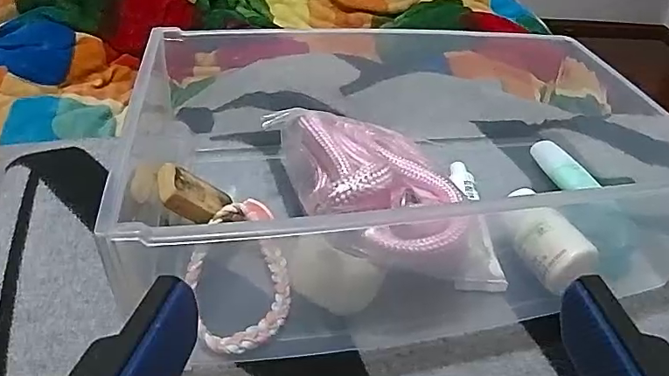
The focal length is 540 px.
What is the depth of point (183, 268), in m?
0.148
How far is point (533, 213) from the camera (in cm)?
17.6
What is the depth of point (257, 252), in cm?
15.2
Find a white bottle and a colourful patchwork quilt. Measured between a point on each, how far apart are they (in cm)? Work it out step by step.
White bottle: at (547, 244), depth ≈ 18.9 cm
Colourful patchwork quilt: at (47, 66), depth ≈ 53.5 cm
Offset in the image plane ≈ 46.5 cm
Depth offset = 53.5 - 18.9 = 34.6 cm
Distance = √(offset in the image plane² + depth offset²) = √(46.5² + 34.6²) = 58.0 cm
